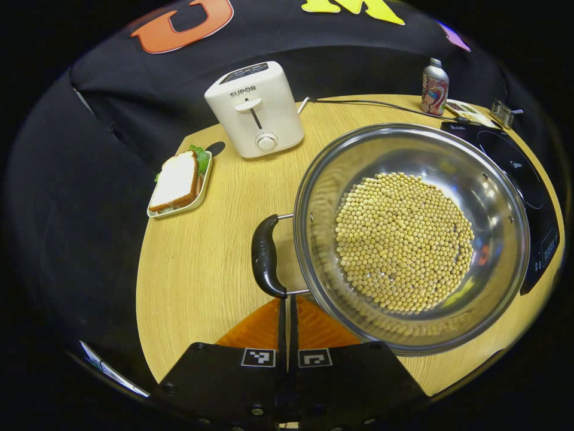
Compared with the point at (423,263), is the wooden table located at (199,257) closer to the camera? Nope
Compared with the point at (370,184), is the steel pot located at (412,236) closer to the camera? Yep
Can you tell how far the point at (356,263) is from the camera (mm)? 185 mm from the camera.
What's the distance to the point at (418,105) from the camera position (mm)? The camera is 320 mm from the point at (418,105).
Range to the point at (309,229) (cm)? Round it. Somewhere near 16 cm.
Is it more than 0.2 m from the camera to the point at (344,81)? Yep
